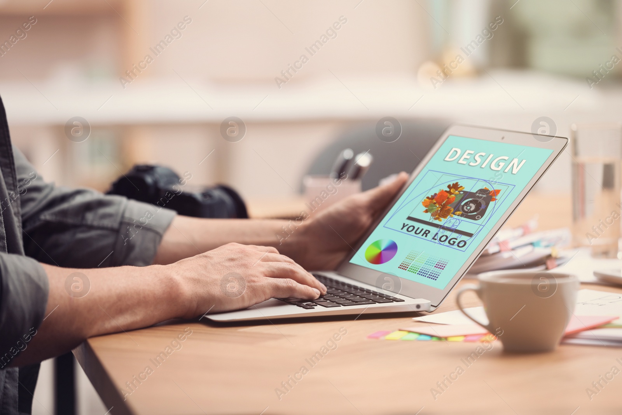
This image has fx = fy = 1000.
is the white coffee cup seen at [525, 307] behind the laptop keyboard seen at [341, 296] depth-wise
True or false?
False
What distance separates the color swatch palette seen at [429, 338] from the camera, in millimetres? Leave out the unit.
1003
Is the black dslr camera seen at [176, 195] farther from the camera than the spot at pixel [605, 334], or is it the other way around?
black dslr camera seen at [176, 195]
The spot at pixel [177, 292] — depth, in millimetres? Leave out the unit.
1051
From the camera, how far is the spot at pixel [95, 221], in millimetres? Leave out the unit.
1325
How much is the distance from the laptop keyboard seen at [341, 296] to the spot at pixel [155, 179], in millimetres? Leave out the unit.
548
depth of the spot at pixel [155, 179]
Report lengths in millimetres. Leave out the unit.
1575
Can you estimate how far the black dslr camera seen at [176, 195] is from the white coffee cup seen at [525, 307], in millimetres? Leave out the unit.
731
